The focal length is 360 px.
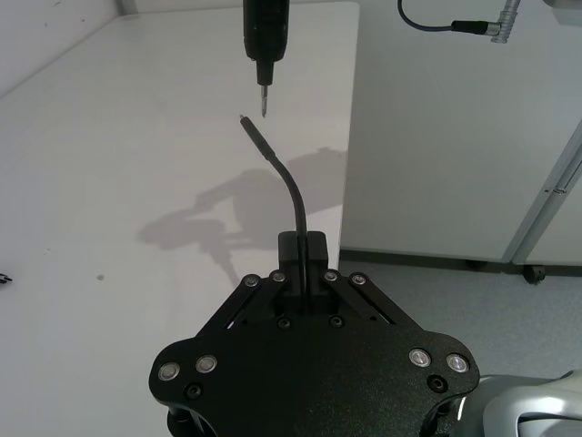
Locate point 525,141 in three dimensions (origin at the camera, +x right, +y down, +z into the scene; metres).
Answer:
(0.532, -0.177, 0.802)

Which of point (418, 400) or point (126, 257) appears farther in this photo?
point (126, 257)

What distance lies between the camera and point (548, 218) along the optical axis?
0.914 m

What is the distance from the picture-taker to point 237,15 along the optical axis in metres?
0.750

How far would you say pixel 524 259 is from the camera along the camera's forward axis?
3.357 ft

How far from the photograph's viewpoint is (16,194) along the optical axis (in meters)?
0.358

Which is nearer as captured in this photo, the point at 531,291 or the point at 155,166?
the point at 155,166

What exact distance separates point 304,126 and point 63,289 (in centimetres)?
29.2

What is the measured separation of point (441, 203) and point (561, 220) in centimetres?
31.0

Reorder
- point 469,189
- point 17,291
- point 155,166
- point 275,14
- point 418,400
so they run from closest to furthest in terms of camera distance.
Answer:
point 418,400, point 275,14, point 17,291, point 155,166, point 469,189

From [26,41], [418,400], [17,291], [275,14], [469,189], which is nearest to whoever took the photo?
[418,400]

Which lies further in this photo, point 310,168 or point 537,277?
point 537,277

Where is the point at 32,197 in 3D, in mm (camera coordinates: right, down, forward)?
(-257, -23, 353)

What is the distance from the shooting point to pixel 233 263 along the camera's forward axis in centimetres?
28.4

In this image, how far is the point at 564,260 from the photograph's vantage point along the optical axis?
3.332 feet

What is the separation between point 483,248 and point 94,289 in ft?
3.390

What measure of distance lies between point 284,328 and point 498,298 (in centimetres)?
111.1

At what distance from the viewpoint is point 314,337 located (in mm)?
112

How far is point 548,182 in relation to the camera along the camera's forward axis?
0.857 metres

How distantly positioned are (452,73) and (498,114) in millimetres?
144

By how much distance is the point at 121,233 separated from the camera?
12.38 inches

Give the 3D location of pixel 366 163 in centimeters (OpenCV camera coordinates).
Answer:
(19.5, -14.3, 91.2)

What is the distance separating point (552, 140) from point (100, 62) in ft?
3.072
